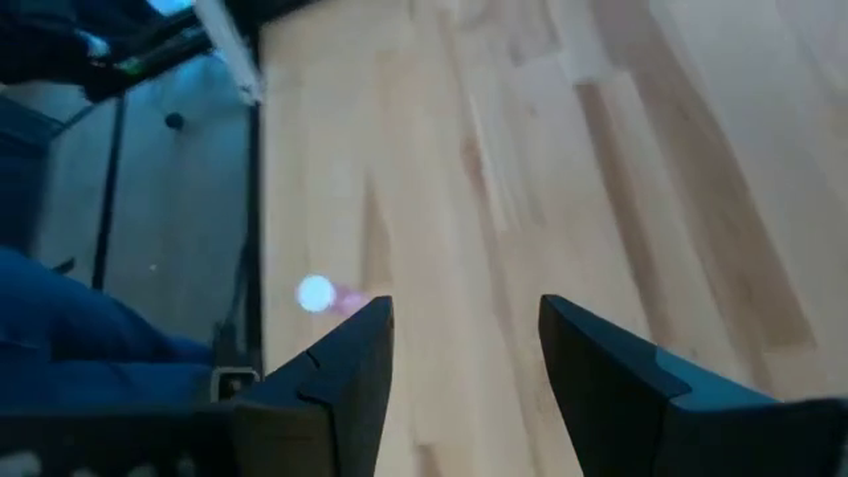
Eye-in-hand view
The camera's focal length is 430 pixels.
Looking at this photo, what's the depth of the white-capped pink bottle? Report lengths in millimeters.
309
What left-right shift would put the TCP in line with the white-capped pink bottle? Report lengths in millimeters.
left: 88
